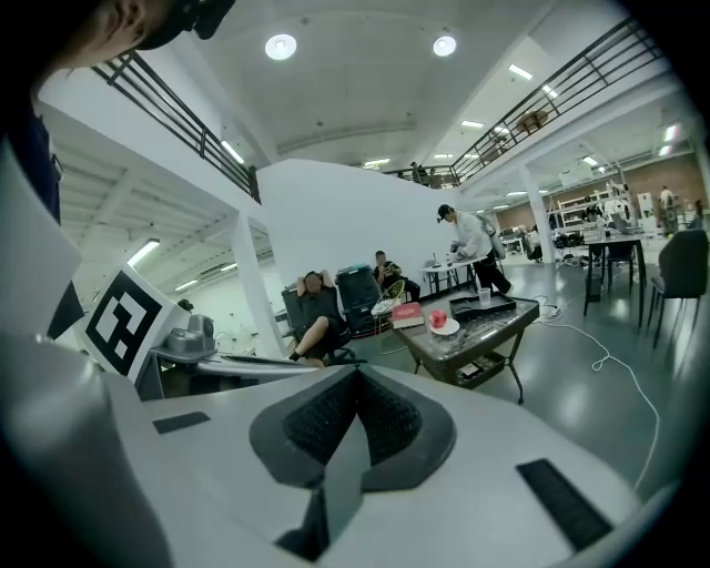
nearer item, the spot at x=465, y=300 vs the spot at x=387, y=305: the spot at x=465, y=300
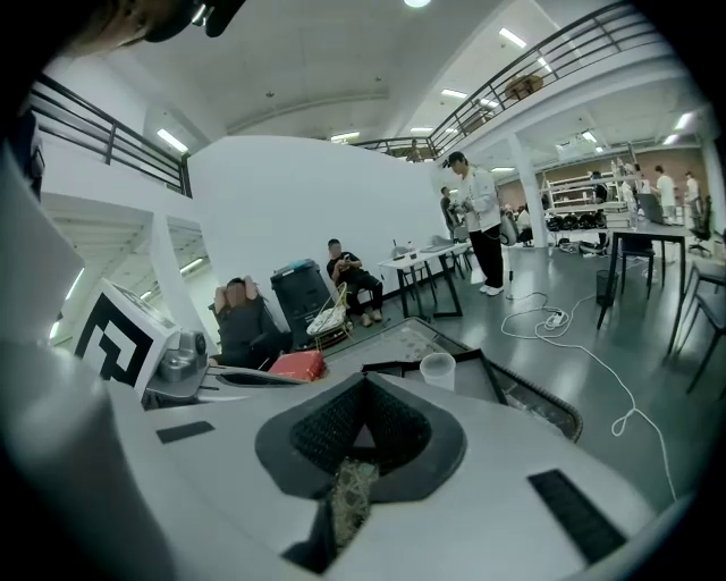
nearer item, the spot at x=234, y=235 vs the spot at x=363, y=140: the spot at x=234, y=235
